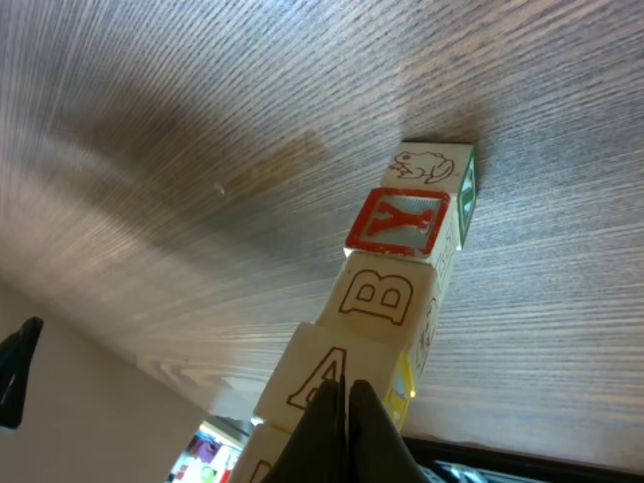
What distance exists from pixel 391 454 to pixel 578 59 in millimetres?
126

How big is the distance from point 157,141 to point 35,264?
0.437 m

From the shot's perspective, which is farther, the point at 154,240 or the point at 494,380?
the point at 154,240

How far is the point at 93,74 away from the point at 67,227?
0.239 metres

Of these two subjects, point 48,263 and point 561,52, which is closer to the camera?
point 561,52

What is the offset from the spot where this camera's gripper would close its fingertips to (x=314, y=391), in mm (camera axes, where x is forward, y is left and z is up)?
(16, 7, -3)

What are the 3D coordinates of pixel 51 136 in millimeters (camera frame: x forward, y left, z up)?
(300, 181, 71)

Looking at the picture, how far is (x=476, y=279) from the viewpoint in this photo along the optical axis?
224mm

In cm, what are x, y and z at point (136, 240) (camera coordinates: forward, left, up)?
(37.8, 15.7, 0.1)

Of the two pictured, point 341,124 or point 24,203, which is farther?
point 24,203

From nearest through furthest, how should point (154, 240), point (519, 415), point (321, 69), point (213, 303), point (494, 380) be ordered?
point (321, 69) < point (494, 380) < point (519, 415) < point (154, 240) < point (213, 303)

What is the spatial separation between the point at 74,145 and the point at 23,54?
0.065 metres

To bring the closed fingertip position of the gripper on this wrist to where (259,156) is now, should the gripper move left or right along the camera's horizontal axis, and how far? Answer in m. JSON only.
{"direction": "left", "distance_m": 0.036}

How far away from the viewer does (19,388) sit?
322 millimetres

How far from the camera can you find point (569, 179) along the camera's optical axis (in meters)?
0.157

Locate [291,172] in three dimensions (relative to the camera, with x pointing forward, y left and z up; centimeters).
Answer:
(22.2, 1.5, 3.5)

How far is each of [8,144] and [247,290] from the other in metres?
0.209

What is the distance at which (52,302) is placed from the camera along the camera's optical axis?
0.721m

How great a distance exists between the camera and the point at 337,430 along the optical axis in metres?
0.074

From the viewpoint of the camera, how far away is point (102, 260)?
17.95 inches

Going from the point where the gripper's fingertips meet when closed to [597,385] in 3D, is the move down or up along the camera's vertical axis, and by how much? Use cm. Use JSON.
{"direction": "down", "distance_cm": 5.2}

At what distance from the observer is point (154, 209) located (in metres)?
0.318

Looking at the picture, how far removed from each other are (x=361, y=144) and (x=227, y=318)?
0.954 feet

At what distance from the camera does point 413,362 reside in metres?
0.121

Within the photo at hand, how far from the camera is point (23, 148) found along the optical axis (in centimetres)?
33.1

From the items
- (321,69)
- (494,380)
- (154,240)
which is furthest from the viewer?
(154,240)

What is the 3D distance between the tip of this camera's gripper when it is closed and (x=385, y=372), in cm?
1.9
